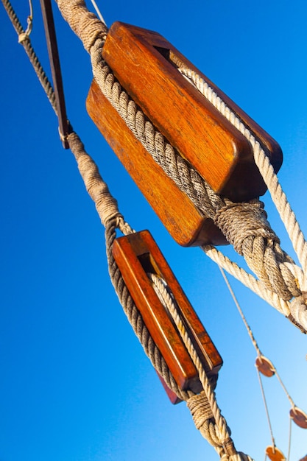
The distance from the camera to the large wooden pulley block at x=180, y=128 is 1.014 m.
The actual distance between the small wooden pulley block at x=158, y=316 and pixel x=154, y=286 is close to 0.063 m.
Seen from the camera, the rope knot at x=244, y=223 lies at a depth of 0.938 m.
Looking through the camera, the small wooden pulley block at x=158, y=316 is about 1.058 m away.
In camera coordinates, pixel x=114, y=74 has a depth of 1.180 m.
